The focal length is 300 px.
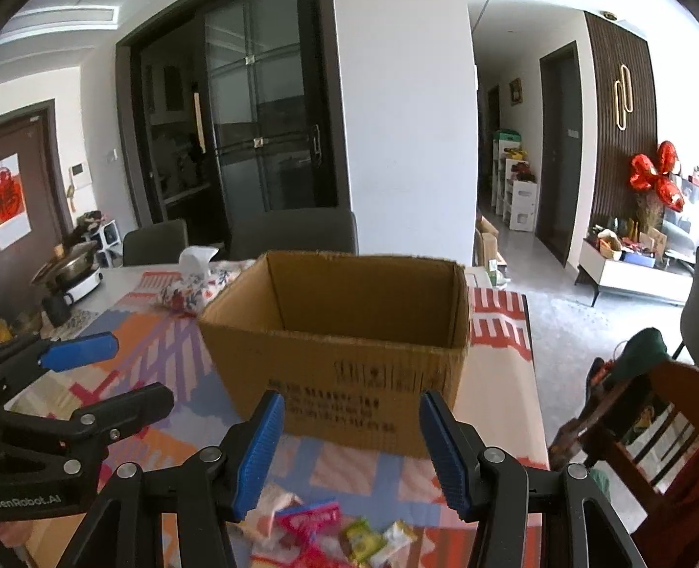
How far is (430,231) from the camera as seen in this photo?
1383 mm

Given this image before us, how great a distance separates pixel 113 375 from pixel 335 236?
0.580m

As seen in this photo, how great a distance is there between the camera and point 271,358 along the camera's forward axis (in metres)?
0.231

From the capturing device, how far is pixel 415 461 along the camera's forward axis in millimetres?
253

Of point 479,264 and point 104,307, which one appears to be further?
point 479,264

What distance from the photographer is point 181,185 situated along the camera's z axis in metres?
2.596

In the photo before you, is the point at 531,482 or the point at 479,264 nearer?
the point at 531,482

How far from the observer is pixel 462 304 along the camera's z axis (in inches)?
9.84

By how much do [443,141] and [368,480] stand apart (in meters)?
1.297

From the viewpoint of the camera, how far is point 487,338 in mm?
411

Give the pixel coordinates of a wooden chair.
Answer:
(650, 432)

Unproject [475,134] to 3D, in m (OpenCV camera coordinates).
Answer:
(0.539, -0.666, 1.123)

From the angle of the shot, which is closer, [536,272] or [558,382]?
[558,382]

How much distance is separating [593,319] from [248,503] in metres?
2.200

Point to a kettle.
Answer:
(67, 281)

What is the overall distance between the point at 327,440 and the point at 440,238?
4.121ft

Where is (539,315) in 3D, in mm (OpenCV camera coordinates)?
(1200, 169, 1634)

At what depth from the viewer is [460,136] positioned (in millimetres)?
1145

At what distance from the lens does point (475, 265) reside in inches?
58.92
